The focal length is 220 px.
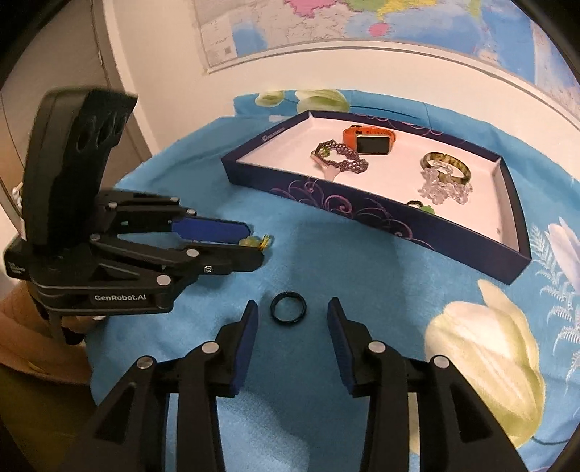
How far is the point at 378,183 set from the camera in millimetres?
197

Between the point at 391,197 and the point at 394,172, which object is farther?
the point at 394,172

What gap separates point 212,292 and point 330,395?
103mm

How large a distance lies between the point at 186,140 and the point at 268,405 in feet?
1.599

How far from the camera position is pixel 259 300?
140 mm

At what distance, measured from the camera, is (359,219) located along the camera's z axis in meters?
0.167

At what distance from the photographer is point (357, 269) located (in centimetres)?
14.3

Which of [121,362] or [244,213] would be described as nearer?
[121,362]

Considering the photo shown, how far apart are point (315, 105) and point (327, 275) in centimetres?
38.7

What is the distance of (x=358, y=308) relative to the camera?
126 mm

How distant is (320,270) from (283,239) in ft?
0.135

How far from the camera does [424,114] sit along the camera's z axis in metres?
0.263

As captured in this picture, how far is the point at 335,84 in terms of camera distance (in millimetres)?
338

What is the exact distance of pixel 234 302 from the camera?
0.142 m

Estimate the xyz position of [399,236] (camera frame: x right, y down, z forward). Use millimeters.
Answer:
(80, -11, 152)

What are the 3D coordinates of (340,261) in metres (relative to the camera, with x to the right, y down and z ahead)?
(0.034, 0.007, 0.150)

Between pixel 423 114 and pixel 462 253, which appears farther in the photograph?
pixel 423 114

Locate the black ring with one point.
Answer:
(288, 308)
